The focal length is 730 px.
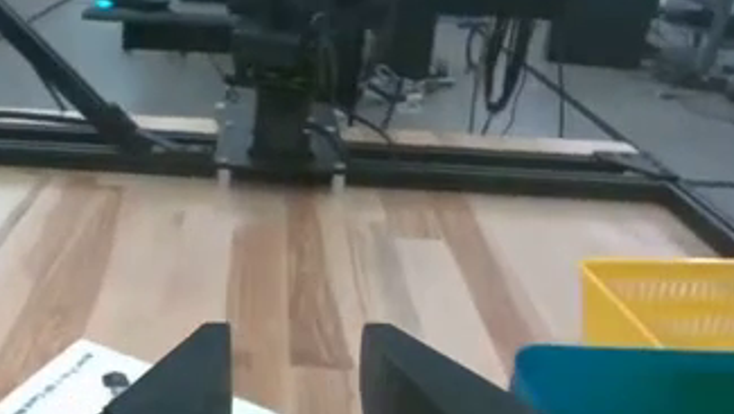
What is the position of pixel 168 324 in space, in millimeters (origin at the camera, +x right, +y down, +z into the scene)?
(-129, 77, 463)

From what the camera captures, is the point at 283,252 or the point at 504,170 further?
the point at 504,170

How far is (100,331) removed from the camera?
1.466 ft

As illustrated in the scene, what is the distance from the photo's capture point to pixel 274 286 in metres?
0.527

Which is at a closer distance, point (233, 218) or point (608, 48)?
point (233, 218)

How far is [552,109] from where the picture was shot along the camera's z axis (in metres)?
4.103

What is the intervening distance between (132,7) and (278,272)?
69.2cm

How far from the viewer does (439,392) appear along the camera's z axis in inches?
3.29

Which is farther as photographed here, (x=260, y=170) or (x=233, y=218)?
(x=260, y=170)

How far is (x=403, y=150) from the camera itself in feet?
2.519

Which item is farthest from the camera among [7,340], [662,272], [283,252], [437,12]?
[437,12]

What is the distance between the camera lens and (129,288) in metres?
0.497

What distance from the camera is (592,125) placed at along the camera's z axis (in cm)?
396.7

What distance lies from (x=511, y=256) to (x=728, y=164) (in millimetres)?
3399

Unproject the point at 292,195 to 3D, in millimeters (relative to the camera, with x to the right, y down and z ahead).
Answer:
(-70, -10, 677)

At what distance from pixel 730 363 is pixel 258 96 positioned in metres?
0.431

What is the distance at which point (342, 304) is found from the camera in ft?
1.697

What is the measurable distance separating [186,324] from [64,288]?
0.316ft

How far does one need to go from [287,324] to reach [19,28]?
376 mm

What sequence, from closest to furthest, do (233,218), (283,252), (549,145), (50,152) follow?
1. (283,252)
2. (233,218)
3. (50,152)
4. (549,145)

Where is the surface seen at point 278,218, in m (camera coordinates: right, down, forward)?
(-0.077, 0.010, 0.632)

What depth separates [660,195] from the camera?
0.758 meters

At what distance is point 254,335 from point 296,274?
3.44 inches
